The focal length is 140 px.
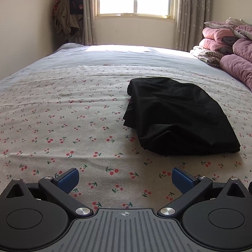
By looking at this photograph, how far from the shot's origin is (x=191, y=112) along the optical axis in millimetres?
290

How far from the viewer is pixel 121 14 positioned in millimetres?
1916

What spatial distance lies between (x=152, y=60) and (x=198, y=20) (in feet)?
6.478

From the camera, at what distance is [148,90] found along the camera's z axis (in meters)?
0.333

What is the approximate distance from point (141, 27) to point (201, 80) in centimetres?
206.1

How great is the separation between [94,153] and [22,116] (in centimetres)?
25.2

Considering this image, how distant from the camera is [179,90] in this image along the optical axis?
0.389 metres

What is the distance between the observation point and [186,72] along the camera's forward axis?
64.0 cm

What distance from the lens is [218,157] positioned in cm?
22.0

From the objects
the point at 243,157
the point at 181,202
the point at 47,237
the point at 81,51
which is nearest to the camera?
the point at 47,237

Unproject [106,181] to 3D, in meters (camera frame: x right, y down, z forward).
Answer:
(-0.027, 0.075, 0.187)

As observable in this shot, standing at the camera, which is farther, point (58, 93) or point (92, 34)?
point (92, 34)

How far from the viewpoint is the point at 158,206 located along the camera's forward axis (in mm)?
158

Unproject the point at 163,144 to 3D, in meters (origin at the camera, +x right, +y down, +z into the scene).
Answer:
(0.055, 0.027, 0.205)

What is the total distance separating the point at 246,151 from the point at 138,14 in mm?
2569

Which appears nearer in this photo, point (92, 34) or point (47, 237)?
point (47, 237)

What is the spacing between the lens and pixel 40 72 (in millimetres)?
612
